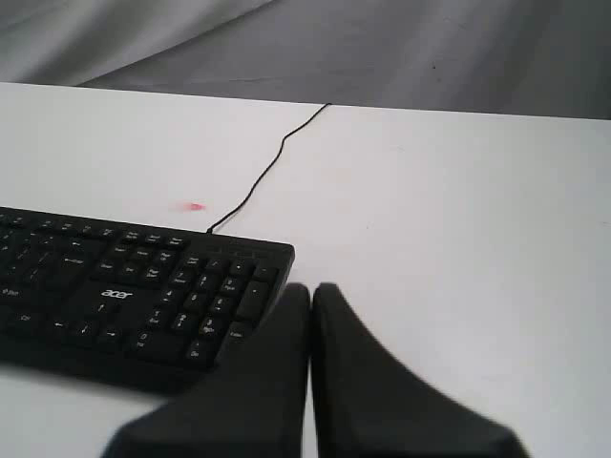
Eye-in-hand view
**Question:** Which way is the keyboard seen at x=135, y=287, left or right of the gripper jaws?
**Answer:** Looks like left.

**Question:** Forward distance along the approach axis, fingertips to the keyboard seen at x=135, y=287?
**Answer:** 8.3 inches along the approach axis.

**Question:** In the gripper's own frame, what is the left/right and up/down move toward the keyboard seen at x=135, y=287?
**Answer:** It's 5.0 inches left and 4.1 inches down in the gripper's frame.

